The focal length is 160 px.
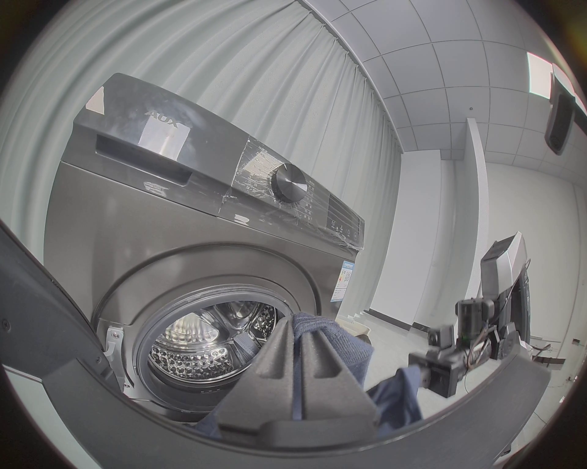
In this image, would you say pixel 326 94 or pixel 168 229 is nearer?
pixel 168 229

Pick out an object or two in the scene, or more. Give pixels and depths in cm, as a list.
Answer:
- drum (208,343): 44.9 cm

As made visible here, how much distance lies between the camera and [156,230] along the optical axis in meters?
0.141

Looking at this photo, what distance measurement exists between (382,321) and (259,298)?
8.207 ft

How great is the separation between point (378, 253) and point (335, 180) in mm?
1361

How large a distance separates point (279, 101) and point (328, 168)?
1.838ft

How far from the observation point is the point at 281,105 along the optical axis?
2.533 feet

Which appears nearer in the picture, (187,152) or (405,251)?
(187,152)

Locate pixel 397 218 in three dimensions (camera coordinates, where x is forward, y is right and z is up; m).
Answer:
(2.212, 1.640, 0.250)

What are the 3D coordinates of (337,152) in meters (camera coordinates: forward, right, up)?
(1.138, 0.345, 0.643)

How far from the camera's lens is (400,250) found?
82.15 inches

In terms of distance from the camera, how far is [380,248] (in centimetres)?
200.0

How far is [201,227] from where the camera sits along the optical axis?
0.566ft

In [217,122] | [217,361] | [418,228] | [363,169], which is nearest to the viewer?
[217,122]

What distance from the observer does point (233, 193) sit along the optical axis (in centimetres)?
18.6

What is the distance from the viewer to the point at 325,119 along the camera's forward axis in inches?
40.35

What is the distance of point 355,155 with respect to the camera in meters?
1.308

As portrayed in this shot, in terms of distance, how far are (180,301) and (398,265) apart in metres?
2.553
